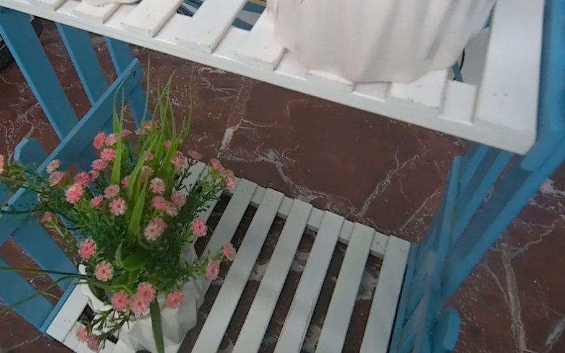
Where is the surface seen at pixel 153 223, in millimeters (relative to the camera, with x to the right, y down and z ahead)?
(-80, 26, 250)

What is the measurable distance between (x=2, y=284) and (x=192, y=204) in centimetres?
16.1

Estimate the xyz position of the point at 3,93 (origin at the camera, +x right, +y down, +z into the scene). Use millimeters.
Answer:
(-401, -110, 539)

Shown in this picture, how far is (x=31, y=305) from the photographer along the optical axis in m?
0.337

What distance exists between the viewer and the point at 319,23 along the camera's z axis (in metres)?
0.152

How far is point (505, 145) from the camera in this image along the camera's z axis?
164 mm

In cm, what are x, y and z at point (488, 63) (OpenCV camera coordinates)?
(7.9, -4.2, 17.5)

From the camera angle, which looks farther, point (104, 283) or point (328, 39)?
point (104, 283)

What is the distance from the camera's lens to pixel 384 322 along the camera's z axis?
382mm

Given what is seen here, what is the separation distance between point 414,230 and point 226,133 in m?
0.234

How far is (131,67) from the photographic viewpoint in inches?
14.22

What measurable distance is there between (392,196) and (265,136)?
0.517 ft

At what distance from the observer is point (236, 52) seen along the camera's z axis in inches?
7.06

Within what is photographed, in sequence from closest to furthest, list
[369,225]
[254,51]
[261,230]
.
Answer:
[254,51] < [261,230] < [369,225]

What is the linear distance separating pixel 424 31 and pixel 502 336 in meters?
0.335

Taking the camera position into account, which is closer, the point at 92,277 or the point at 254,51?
the point at 254,51

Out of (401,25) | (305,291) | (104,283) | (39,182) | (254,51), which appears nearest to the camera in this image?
(401,25)

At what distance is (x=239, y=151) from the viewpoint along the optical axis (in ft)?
1.633

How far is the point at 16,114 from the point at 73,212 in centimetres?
35.1

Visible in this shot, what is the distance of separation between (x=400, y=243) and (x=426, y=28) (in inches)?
11.81

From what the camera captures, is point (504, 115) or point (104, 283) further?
point (104, 283)

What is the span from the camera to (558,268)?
438mm

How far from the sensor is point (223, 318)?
0.375 meters
